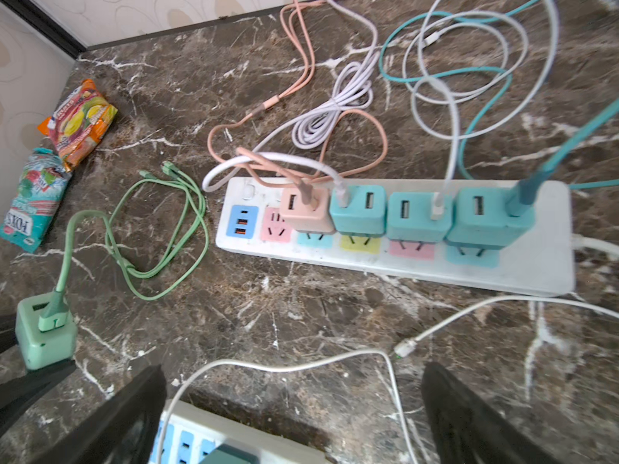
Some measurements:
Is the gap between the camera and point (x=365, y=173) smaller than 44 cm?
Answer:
Yes.
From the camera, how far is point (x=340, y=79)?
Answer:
Around 30.8 cm.
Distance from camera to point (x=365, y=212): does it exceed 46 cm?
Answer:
No.
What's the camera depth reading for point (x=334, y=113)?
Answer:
29.2 cm, roughly.
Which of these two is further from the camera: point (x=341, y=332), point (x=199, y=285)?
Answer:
It would be point (x=199, y=285).
